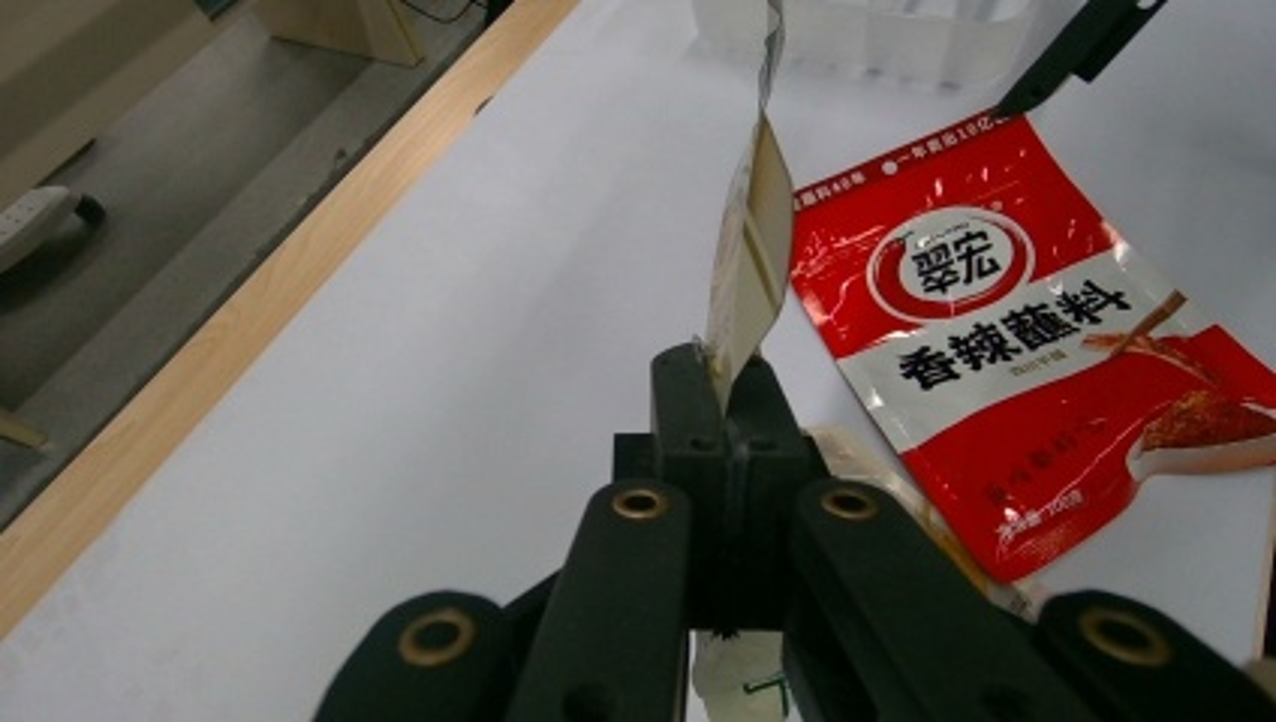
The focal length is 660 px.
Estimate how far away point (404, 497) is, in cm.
33.5
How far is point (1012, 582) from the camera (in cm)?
25.3
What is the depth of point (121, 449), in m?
0.409
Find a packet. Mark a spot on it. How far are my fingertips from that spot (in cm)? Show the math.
Where the fingertips would meet: pixel (694, 404), depth ≈ 11.4 cm
Packet: pixel (1051, 383), depth ≈ 28.6 cm
Ahead = object depth - fingertip depth = 28.6 - 11.4 = 17.2 cm
Right of the fingertips ≈ 17.3 cm
Down from the fingertips ≈ 0.2 cm
Total distance = √(ahead² + right² + down²) = √(17.2² + 17.3² + 0.2²) = 24.4 cm
